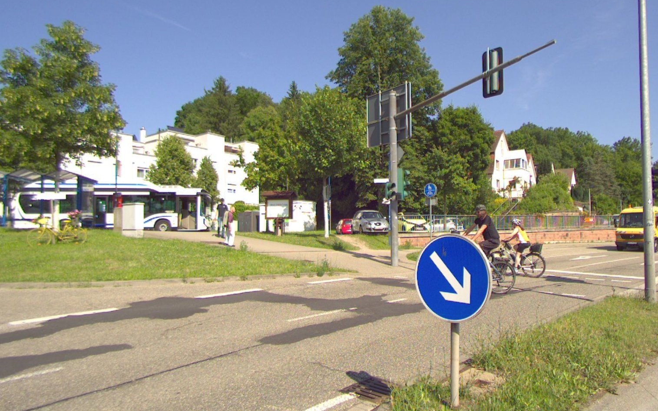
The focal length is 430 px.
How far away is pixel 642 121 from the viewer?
7.34 metres

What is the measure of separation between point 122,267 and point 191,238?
7.83 metres

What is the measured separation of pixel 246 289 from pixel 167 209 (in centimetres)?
1912

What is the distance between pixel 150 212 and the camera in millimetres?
26698

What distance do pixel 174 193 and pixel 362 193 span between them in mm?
21455

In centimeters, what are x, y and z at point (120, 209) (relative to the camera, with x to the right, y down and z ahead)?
(-925, 19, 1992)

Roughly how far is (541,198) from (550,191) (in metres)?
2.57

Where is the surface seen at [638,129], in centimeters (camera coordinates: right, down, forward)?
(562, -133, 736)

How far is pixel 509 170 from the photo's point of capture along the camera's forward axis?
53.9 metres

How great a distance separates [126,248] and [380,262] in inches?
343

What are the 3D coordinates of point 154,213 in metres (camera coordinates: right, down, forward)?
(-10.41, 0.48, 26.69)

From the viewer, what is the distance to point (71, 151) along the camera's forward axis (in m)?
18.6

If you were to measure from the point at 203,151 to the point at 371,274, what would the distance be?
52.1 m

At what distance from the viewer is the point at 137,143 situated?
5869cm

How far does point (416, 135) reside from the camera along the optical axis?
47.4m

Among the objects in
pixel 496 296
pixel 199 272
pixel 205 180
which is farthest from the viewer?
pixel 205 180

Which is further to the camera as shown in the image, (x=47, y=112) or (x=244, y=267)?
(x=47, y=112)

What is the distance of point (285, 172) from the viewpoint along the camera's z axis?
90.1 feet

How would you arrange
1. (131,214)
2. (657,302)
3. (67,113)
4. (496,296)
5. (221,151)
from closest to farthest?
(657,302) → (496,296) → (67,113) → (131,214) → (221,151)

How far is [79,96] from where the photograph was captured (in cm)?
1811

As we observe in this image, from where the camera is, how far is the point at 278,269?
12.2m

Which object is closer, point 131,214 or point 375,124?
point 375,124

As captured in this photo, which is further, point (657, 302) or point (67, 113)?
point (67, 113)
